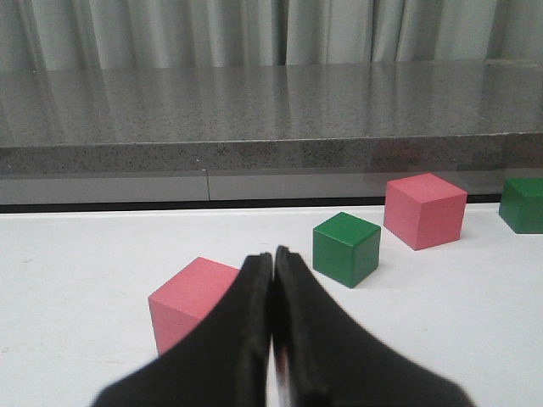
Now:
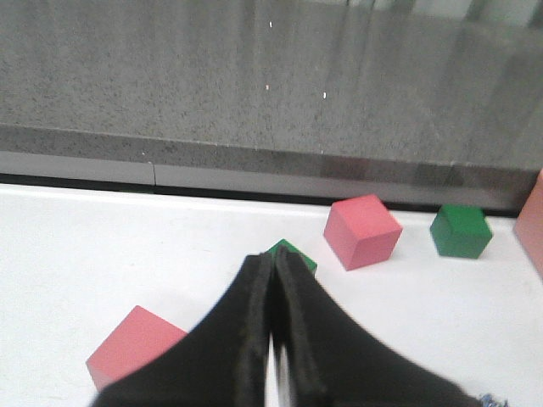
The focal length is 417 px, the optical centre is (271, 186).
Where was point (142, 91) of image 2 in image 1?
[193, 119]
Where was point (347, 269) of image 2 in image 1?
[414, 249]
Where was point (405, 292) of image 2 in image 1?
[485, 263]
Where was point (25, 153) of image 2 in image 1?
[90, 174]
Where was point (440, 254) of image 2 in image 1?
[516, 231]
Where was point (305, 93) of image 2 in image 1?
[343, 108]
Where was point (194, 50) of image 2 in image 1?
[237, 95]
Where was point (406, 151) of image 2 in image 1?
[455, 130]
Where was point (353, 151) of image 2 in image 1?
[399, 134]
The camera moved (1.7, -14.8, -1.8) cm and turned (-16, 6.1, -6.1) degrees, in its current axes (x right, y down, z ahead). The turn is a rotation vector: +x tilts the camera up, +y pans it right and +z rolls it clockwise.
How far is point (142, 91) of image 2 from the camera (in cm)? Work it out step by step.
In image 1: (193, 119)
Lens distortion: small
With the camera's turn undone = (193, 119) rotated by (16, -6.1, 6.1) degrees = (151, -25)
Parallax in y = -25 - 91 = -116 px
Pixels from centre = -25 - 186 = -211 px
Depth = (focal length * move down - pixels from centre * move ahead) / parallax = (417 * (-14.8) - (-211) * (-1.8)) / (-116) = (-6171.6 - 379.8) / (-116) = -6551.4 / (-116) = 56.5 cm
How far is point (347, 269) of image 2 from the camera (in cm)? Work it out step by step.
In image 1: (414, 249)
Lens distortion: small
With the camera's turn undone = (414, 249) rotated by (16, -6.1, 6.1) degrees = (364, 144)
Parallax in y = 144 - 269 = -125 px
Pixels from centre = 144 - 186 = -42 px
Depth = (focal length * move down - pixels from centre * move ahead) / parallax = (417 * (-14.8) - (-42) * (-1.8)) / (-125) = (-6171.6 - 75.6) / (-125) = -6247.2 / (-125) = 50.0 cm
